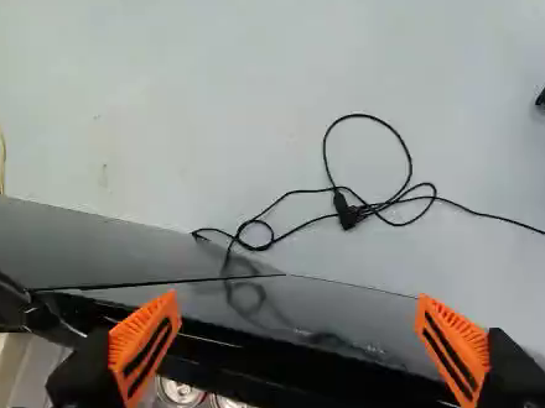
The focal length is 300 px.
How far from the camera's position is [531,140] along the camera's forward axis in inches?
33.97

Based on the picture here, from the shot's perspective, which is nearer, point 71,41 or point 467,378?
point 467,378

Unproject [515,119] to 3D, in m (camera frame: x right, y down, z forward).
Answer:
(0.763, -0.267, 0.891)

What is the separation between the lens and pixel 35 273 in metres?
0.270

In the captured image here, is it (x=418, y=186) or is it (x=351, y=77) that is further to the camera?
(x=351, y=77)

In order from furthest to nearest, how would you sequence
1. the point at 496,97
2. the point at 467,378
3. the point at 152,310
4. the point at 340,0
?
the point at 340,0
the point at 496,97
the point at 152,310
the point at 467,378

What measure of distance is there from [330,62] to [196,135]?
1.902ft

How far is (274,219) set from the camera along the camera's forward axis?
106.1cm

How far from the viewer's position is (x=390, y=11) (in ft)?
3.615

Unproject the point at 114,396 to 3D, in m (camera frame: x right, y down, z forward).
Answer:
(-0.062, 0.076, 0.114)

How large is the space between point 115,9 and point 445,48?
1.461 metres

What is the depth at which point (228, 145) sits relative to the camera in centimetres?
118.7

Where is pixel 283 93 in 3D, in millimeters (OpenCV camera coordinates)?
(44, -411, 1163)

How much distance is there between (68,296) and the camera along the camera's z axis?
24.0 cm

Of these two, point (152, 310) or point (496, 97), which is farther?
point (496, 97)

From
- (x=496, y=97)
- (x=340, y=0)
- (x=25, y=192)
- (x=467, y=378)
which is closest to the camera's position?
(x=467, y=378)

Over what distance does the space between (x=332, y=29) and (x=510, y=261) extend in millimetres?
1011

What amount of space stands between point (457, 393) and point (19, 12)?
2441mm

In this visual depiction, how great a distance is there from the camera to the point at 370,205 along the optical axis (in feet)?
3.164

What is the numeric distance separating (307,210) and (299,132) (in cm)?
29.2

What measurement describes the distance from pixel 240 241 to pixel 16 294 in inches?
33.46

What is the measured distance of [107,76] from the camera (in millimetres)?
1460

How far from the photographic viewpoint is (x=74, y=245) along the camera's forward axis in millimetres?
401
